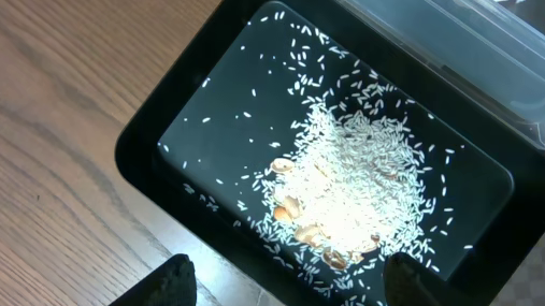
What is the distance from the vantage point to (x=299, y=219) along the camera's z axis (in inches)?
10.82

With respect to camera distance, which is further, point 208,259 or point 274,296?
point 208,259

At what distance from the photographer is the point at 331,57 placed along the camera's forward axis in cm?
27.7

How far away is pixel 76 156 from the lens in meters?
0.293

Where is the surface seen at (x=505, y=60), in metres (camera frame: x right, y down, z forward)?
(0.143, -0.057, 0.206)

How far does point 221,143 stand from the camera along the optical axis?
28.2 cm

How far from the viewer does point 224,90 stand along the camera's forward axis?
0.282 meters

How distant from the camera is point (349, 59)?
0.904ft

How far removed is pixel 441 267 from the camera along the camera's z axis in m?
0.269

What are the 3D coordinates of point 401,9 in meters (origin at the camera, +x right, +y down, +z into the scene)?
(0.089, -0.099, 0.234)

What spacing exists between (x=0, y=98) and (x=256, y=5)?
0.228 metres

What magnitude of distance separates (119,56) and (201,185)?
127 mm

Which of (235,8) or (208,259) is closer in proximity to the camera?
(235,8)

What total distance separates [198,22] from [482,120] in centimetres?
23.4

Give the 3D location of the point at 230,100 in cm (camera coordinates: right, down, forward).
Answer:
(-3.3, -4.2, 28.2)

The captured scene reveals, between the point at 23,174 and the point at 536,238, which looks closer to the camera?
the point at 536,238

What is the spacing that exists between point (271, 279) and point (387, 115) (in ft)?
0.505

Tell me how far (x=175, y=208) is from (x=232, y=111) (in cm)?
8.7

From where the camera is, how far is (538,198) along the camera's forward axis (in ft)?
0.799

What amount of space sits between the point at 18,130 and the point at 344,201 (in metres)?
0.275

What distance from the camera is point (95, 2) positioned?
0.966 feet
